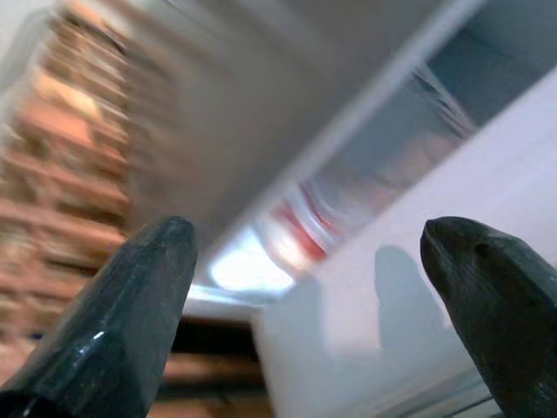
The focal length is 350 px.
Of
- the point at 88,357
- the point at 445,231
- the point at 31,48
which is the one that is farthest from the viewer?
the point at 31,48

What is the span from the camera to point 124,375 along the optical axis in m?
0.06

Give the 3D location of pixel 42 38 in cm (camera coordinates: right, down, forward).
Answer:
(-22.8, -15.8, 33.5)

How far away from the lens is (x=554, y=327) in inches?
2.33

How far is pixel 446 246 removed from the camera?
3.52 inches

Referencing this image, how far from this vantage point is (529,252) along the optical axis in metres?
0.07

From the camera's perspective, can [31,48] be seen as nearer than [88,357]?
No

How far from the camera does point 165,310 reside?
0.257 ft

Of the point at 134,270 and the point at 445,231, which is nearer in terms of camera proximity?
the point at 134,270

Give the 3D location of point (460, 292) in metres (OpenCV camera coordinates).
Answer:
(0.044, 0.021, 0.084)

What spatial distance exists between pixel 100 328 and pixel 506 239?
83mm

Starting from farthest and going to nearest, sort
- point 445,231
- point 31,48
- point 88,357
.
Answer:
point 31,48, point 445,231, point 88,357

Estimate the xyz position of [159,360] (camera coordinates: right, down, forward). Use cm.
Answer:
(-2.6, 3.4, 7.7)

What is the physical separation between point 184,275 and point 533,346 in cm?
7.7

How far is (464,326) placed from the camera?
3.32 inches

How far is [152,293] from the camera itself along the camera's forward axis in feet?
0.23

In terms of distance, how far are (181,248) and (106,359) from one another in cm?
3.5

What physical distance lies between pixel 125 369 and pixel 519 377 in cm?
7.5

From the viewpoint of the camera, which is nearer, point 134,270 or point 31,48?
point 134,270

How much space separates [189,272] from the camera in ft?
0.32

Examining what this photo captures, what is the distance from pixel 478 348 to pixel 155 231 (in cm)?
7.9

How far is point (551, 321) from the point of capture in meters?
0.06

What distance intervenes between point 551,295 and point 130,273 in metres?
0.08
